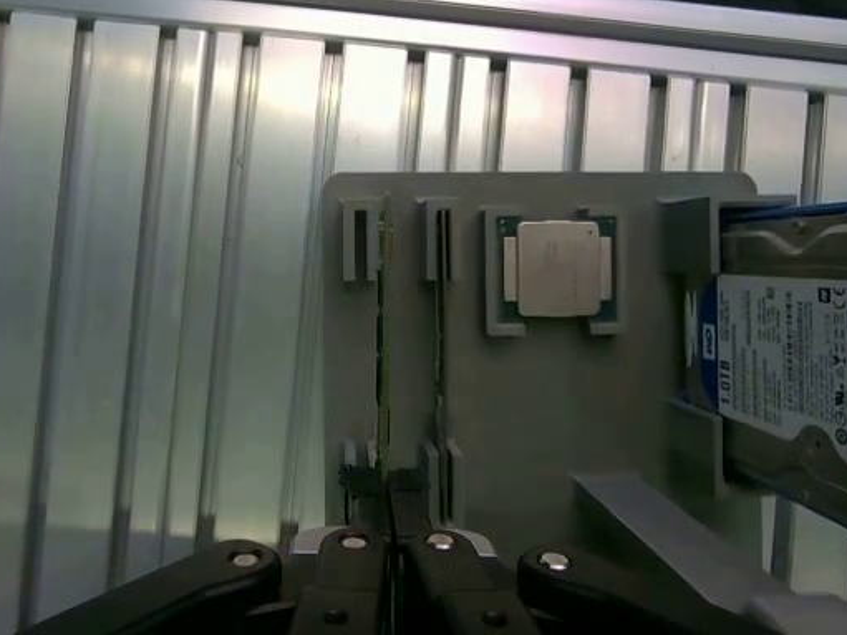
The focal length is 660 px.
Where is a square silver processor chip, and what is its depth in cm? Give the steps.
Position in the image: (559, 252)
Opposite edges: (559, 221), (559, 317)
Apparent size = 317 - 221 = 96 px
Real size: about 4.3 cm
Distance from the camera = focal length * real size / apparent size = 660 * 4.3 / 96 = 29.6 cm
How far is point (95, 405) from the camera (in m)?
0.303
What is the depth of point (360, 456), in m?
0.298
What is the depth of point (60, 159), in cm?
30.6
